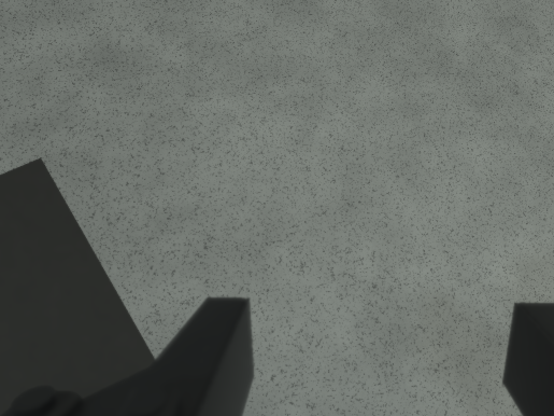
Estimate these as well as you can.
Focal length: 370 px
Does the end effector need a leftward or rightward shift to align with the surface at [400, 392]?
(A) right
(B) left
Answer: (A) right
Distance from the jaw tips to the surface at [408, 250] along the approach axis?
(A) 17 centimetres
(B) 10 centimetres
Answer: (A) 17 centimetres
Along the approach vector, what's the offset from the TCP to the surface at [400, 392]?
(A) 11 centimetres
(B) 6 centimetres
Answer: (A) 11 centimetres
